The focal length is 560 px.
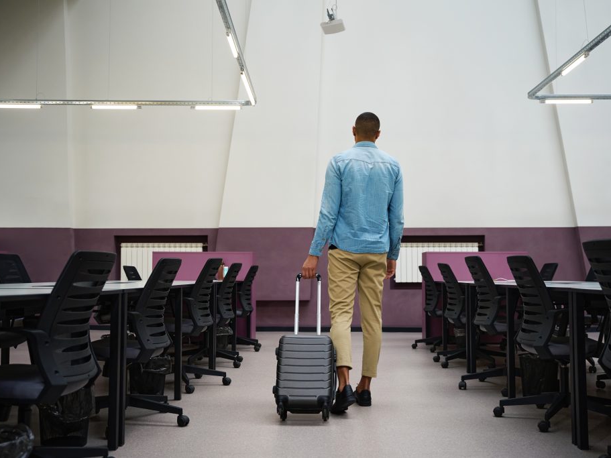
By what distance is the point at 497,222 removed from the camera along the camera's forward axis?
28.0 ft

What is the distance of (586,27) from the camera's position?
843cm

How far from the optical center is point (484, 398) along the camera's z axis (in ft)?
12.5

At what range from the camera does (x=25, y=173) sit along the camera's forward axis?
881 cm

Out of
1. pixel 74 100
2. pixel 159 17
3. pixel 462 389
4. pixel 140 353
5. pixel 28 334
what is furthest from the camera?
pixel 159 17

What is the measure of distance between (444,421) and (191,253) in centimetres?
476

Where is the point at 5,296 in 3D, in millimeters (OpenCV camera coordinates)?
(-990, 221, 1877)

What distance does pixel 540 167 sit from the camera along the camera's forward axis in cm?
854

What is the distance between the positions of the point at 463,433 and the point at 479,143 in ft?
21.1

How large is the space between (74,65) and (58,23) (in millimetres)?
669

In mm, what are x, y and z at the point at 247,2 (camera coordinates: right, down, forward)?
(-910, -3581, 8930)

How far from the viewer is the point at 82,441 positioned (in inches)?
103

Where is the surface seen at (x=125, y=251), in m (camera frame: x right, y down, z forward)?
(-2.81, 0.35, 8.87)

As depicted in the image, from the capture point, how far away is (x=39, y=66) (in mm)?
8928

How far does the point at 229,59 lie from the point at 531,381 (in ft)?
22.8

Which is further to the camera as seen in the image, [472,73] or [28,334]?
[472,73]

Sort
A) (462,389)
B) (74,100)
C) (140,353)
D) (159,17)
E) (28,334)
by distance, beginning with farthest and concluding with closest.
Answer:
(159,17) > (74,100) > (462,389) > (140,353) > (28,334)

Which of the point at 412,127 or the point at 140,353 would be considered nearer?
the point at 140,353

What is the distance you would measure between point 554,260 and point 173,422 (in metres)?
6.91

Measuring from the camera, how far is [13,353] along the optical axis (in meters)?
5.96

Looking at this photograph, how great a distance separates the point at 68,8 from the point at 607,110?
27.9ft

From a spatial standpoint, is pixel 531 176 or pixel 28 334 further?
pixel 531 176

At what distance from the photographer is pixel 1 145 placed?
29.0 feet
